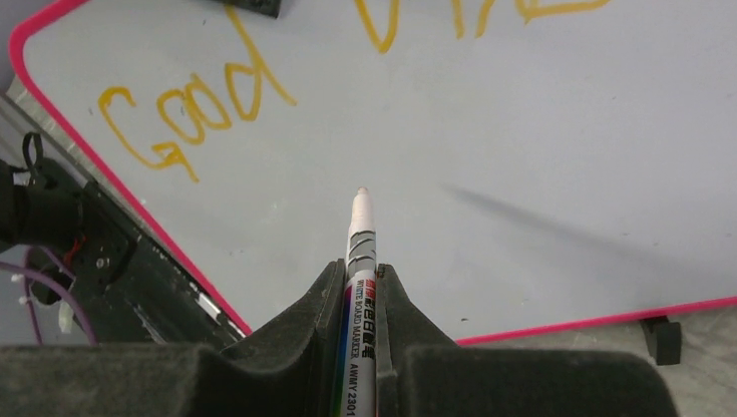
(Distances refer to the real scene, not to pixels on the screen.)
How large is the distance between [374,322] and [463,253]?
0.593 ft

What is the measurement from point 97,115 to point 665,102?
0.28 metres

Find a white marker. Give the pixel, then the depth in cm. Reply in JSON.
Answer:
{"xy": [360, 235], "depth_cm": 14.7}

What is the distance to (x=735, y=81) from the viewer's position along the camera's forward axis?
17.9cm

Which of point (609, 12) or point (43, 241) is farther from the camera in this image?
point (43, 241)

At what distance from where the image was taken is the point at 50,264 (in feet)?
1.65

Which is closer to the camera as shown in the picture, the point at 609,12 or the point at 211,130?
the point at 609,12

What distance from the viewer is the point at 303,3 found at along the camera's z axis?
0.620ft

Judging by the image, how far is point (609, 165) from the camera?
21.5 cm

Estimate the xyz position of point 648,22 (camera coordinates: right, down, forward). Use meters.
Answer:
(0.113, -0.075, 0.172)

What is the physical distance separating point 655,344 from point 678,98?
6.01 inches

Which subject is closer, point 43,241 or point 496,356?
point 496,356

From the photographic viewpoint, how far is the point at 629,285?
0.842ft

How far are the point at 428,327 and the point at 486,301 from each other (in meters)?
0.21

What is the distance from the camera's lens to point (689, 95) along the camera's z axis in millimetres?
187

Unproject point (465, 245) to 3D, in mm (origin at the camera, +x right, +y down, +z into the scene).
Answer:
(58, 22, 258)

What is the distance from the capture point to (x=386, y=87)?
0.21 metres

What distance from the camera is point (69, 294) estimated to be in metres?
0.46
